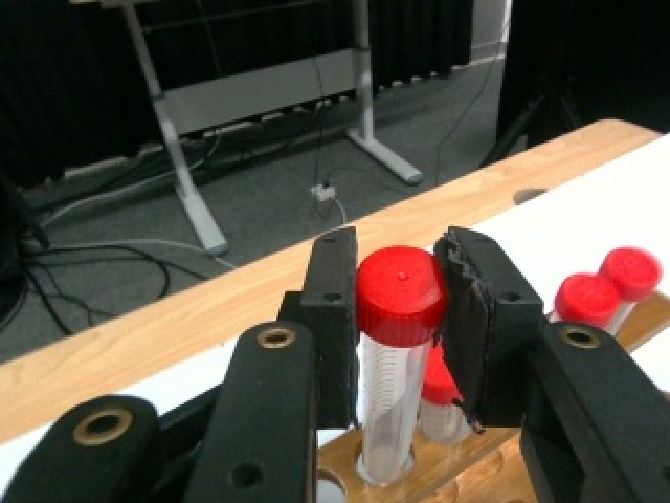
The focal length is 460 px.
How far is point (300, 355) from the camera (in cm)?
6.4
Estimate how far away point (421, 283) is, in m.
0.08
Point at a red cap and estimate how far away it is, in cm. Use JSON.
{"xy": [403, 290], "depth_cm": 8.3}
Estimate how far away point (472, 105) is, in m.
2.18
